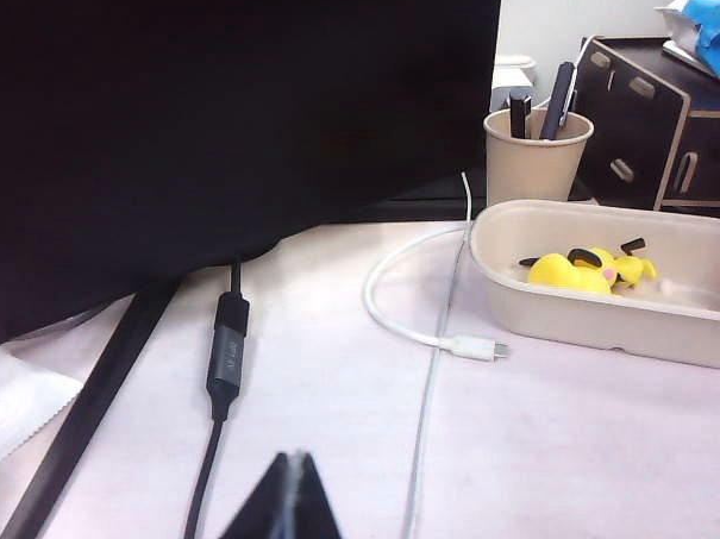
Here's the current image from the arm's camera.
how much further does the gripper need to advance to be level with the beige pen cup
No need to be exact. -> ~0.30 meters.
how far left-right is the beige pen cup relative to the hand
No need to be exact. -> Right 0.13 meters.
